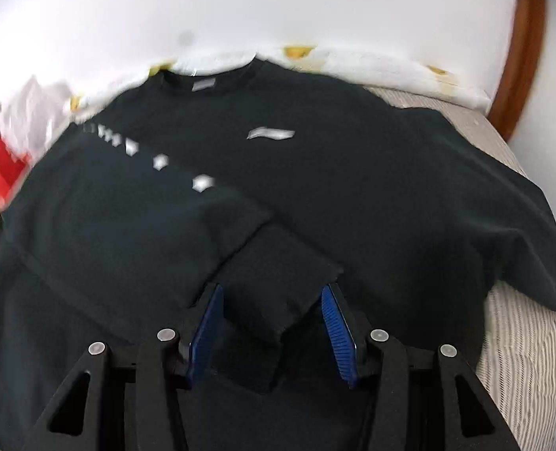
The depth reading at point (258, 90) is 11.2in.
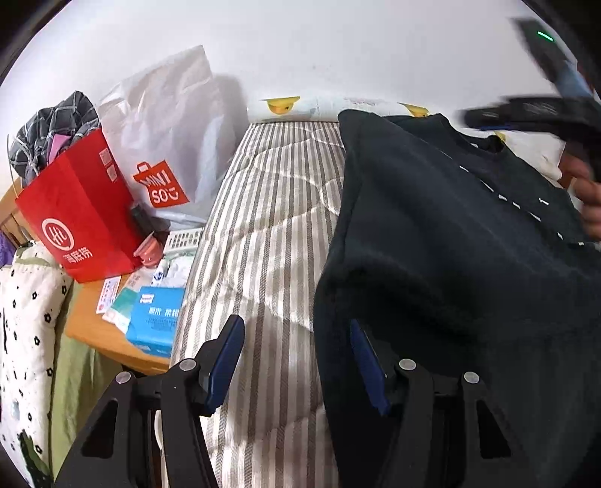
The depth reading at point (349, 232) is 5.7in.
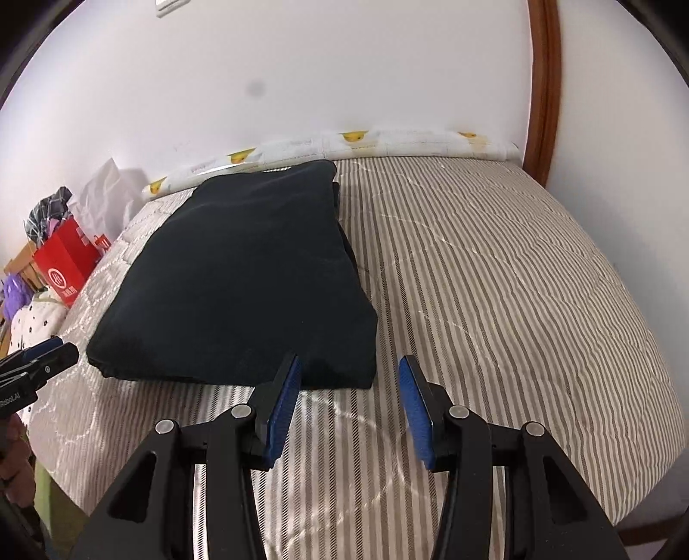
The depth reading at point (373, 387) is 7.1in.
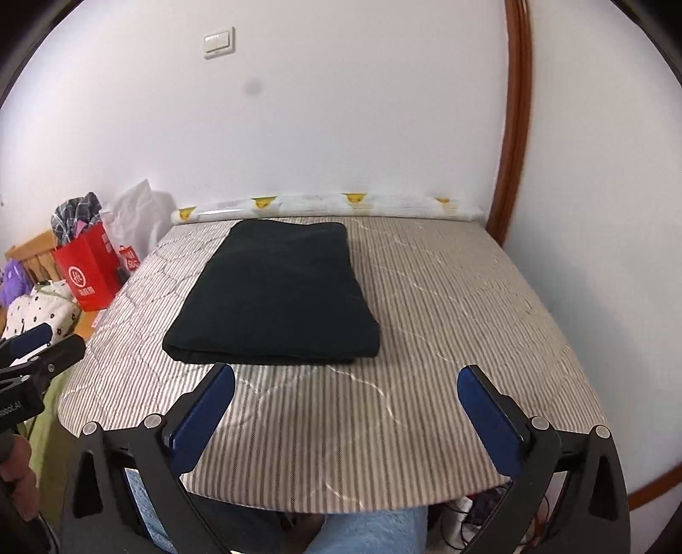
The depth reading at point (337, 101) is 20.3in.
